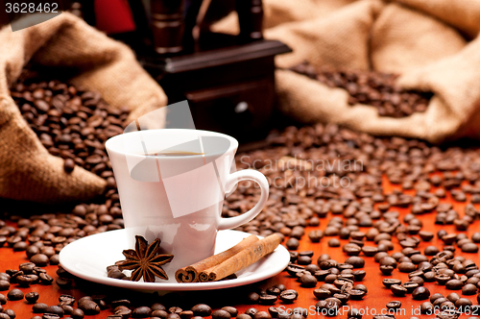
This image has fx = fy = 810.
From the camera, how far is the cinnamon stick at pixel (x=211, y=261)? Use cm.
Depth: 50.0 centimetres.

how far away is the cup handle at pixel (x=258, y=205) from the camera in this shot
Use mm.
Close to 513 millimetres.

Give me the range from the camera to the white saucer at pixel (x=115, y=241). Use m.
The white saucer at pixel (x=115, y=241) sits about 0.542 metres away.

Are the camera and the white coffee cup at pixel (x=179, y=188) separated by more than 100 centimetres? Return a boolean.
False

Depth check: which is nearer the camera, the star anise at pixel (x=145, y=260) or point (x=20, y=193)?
The star anise at pixel (x=145, y=260) is closest.

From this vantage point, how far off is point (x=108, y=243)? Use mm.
Around 539 millimetres.

